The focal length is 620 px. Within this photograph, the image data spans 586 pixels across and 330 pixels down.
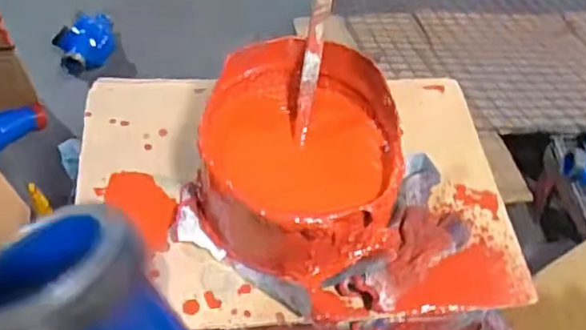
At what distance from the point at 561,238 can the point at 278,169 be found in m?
0.71

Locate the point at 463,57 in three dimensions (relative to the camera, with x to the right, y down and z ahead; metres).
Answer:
(0.351, -0.222, 1.264)

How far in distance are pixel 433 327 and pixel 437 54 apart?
81.1 cm

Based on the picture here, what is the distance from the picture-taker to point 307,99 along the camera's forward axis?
1.686ft

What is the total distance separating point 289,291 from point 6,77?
0.76 meters

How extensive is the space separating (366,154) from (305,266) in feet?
0.34

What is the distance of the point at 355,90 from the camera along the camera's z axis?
0.54 metres

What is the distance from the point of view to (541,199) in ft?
3.39

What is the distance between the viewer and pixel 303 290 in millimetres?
490

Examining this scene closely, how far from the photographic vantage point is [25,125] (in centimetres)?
105.9

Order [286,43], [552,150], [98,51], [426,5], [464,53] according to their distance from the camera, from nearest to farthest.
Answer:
1. [286,43]
2. [552,150]
3. [98,51]
4. [464,53]
5. [426,5]

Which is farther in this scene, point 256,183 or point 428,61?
point 428,61

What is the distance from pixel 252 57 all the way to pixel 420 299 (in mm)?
256

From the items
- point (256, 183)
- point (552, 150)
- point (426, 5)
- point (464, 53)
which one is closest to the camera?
point (256, 183)

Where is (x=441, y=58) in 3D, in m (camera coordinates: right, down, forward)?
(0.306, -0.218, 1.262)

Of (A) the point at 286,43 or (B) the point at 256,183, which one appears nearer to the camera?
(B) the point at 256,183

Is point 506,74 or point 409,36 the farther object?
point 409,36

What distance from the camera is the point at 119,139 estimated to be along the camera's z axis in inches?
22.86

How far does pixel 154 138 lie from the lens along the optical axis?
58.8cm

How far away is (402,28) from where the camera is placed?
1.37 m

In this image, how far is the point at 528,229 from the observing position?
1.05m

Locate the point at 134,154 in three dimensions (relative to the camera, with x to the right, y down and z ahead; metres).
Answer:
(-0.147, -0.009, 0.573)

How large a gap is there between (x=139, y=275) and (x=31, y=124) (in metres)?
1.00
